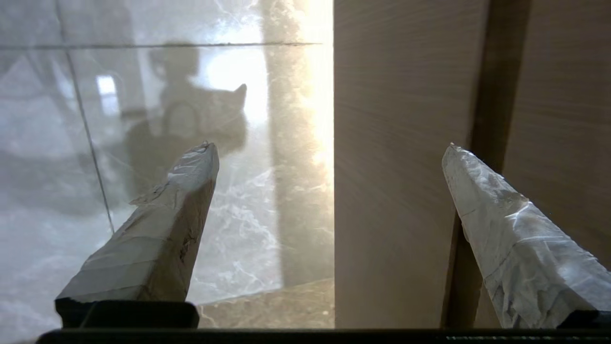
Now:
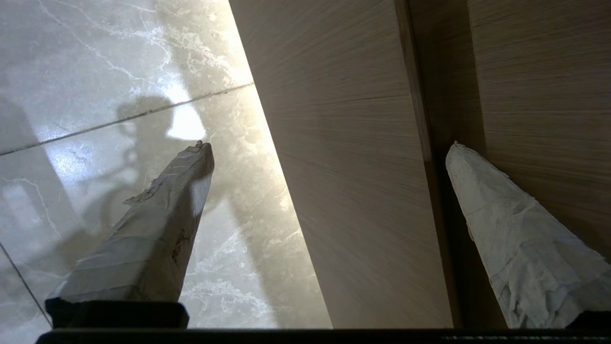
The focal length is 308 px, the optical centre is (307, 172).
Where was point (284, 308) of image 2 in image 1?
[289, 249]
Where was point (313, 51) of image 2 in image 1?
[406, 16]
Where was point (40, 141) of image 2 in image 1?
[135, 45]
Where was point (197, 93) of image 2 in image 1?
[271, 39]
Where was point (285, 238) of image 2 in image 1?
[308, 188]
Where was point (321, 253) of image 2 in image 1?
[349, 192]
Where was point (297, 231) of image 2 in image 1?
[320, 185]
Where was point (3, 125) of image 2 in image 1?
[111, 23]
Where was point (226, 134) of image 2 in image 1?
[285, 82]
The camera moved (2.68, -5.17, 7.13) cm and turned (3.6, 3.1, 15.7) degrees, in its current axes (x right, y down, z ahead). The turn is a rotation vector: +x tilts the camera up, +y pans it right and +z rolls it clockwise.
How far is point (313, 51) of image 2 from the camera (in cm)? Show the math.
In image 1: (406, 16)
Lens distortion: small
Corrected for the turn = (406, 16) rotated by (-3.6, -3.1, -15.7) degrees = (344, 23)
Disparity in x = 344 - 313 = 31 px
Pixels from centre = 344 - 307 = 37 px
Depth = (focal length × move right - pixels from centre × move ahead) / disparity = (308 × 2.68 - 37 × 7.13) / 31 = (825.44 - 263.81) / 31 = 561.63 / 31 = 18.1 cm
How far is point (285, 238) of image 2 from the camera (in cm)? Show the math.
In image 1: (308, 188)
Lens distortion: small
Corrected for the turn = (308, 188) rotated by (-3.6, -3.1, -15.7) degrees = (298, 209)
Disparity in y = 209 - 238 = -29 px
Pixels from centre = 209 - 172 = 37 px
Depth = (focal length × move down - pixels from centre × move ahead) / disparity = (308 × (-5.17) - 37 × 7.13) / (-29) = (-1592.36 - 263.81) / (-29) = -1856.17 / (-29) = 64.0 cm
